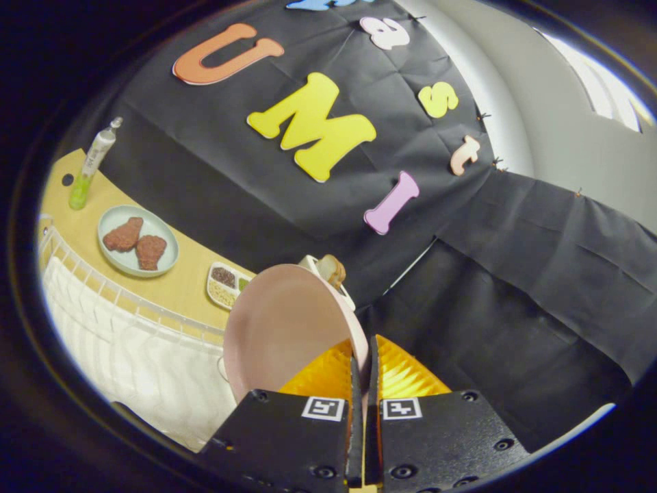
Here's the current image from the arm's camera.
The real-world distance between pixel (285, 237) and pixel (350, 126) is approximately 45.9cm.
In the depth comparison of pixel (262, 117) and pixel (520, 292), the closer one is pixel (262, 117).
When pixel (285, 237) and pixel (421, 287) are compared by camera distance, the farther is pixel (421, 287).
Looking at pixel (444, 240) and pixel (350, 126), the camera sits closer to pixel (350, 126).
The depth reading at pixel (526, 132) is 102.0cm.
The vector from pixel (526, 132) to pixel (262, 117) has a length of 204.4cm.
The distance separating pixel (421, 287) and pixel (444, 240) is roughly 28.7cm.
